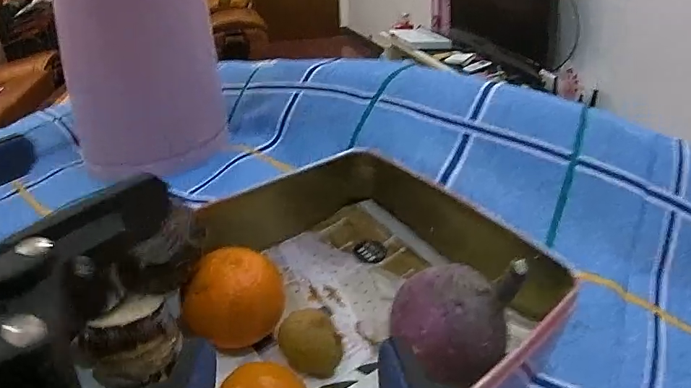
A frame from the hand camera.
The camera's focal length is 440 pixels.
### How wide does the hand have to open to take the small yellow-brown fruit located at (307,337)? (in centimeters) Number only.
2.4

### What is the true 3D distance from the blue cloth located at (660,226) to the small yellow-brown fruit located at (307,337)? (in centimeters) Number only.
22.9

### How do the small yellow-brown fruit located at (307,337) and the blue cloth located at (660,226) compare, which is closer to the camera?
small yellow-brown fruit

